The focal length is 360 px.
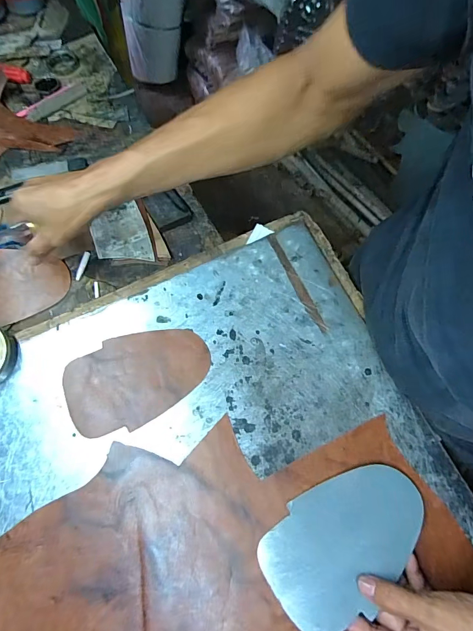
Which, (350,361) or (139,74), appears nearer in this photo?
(350,361)

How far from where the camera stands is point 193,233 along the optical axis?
506 millimetres

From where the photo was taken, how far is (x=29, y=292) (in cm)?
45.0

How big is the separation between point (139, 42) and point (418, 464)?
6.555ft

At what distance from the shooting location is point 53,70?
635mm

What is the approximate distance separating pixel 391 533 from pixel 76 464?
1.054 feet

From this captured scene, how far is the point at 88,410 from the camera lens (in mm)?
387

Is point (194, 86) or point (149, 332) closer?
point (149, 332)

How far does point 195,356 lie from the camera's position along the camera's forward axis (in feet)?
1.37

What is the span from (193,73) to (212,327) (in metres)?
1.77

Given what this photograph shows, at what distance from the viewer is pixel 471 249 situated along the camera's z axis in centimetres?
25.6

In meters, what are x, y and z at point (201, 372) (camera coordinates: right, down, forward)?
(-0.042, 0.066, 0.412)

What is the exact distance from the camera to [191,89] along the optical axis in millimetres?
1827

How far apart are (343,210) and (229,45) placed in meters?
0.86

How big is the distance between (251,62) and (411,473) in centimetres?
164.5

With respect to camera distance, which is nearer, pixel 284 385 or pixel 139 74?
pixel 284 385

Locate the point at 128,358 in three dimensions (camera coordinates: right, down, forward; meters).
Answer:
(-0.126, 0.050, 0.410)

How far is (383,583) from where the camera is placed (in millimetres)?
327

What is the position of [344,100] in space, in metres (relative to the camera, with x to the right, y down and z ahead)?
(0.092, -0.184, 0.314)

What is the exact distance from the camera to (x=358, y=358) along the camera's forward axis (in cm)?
42.5

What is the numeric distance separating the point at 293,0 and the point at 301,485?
5.365 ft

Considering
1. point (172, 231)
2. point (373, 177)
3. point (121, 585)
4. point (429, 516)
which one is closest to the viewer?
point (121, 585)

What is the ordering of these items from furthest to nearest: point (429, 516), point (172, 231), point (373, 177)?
point (373, 177)
point (172, 231)
point (429, 516)
